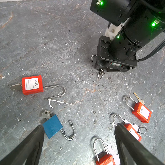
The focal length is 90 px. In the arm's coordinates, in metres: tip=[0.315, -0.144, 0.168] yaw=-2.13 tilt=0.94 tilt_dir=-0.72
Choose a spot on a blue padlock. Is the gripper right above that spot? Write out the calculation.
Blue padlock: at (52, 126)
Spot straight below the gripper: (65, 128)
Offset right in the picture ≈ -0.031 m
Offset up in the picture ≈ 0.005 m
Picture right, in the arm's axes = (cos(yaw), sin(yaw)) = (cos(-2.13), sin(-2.13)) = (-0.531, -0.848)
Picture up, in the arm's axes = (-sin(yaw), cos(yaw)) = (0.848, -0.531)
Move = offset right × picture right + offset up × picture up = -0.031 × (-0.531, -0.848) + 0.005 × (0.848, -0.531) = (0.021, 0.024) m
Target = tip + move = (0.315, -0.144) + (0.021, 0.024) = (0.336, -0.120) m
Length of the move = √(0.021² + 0.024²) = 0.032 m
Lined up (within 0.02 m)? 0.032 ≥ 0.02, so no
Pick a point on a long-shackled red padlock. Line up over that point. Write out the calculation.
Long-shackled red padlock: at (32, 85)
Spot straight below the gripper: (65, 128)
Offset right in the picture ≈ -0.088 m
Offset up in the picture ≈ 0.092 m
Picture right, in the arm's axes = (cos(yaw), sin(yaw)) = (cos(-2.13), sin(-2.13)) = (-0.531, -0.848)
Picture up, in the arm's axes = (-sin(yaw), cos(yaw)) = (0.848, -0.531)
Move = offset right × picture right + offset up × picture up = -0.088 × (-0.531, -0.848) + 0.092 × (0.848, -0.531) = (0.125, 0.026) m
Target = tip + move = (0.315, -0.144) + (0.125, 0.026) = (0.440, -0.118) m
Length of the move = √(0.125² + 0.026²) = 0.128 m
Lined up before the move (within 0.02 m)? 0.128 ≥ 0.02, so no
